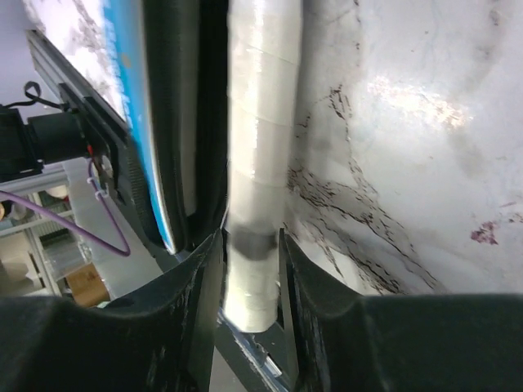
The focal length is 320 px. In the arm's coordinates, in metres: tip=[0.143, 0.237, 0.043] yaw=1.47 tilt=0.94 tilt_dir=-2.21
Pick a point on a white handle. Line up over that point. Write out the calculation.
White handle: pixel (261, 147)
Spot straight below the gripper: (250, 240)
Gap right in the picture ≈ 0.009 m
Gap up in the picture ≈ 0.046 m
Picture right, in the arm's axes = (cos(yaw), sin(yaw)) = (cos(1.47), sin(1.47)) = (0.101, 0.995)
Picture up, in the arm's axes = (-sin(yaw), cos(yaw)) = (-0.995, 0.101)
Move = gap right × picture right + gap up × picture up = 0.009 × (0.101, 0.995) + 0.046 × (-0.995, 0.101) = (-0.045, 0.014) m
Goal = tip + move = (0.143, 0.237) + (-0.045, 0.014) = (0.098, 0.251) m
Length of the move = √((-0.045)² + 0.014²) = 0.047 m
Already lined up (within 0.02 m)? 0.047 ≥ 0.02, so no
